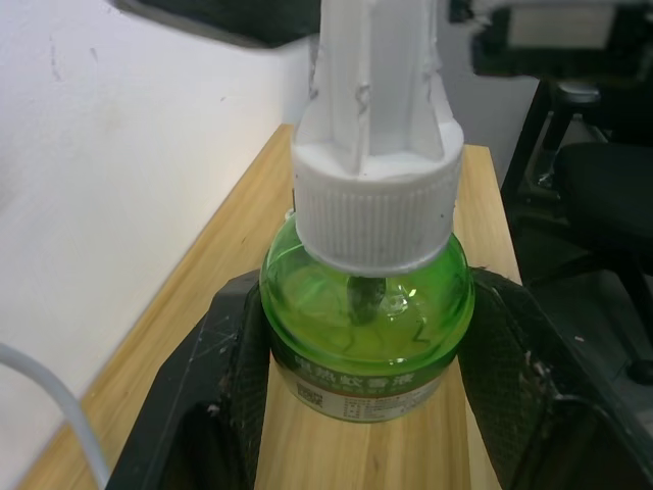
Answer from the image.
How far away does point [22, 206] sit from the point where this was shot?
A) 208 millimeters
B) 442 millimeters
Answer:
A
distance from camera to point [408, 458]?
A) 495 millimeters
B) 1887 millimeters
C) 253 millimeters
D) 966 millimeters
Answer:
C
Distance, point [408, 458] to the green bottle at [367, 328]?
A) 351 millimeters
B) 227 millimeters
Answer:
B
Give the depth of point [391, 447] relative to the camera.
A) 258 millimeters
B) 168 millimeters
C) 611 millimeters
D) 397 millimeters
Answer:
A
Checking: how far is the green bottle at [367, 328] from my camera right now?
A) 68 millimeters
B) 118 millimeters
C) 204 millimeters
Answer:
A
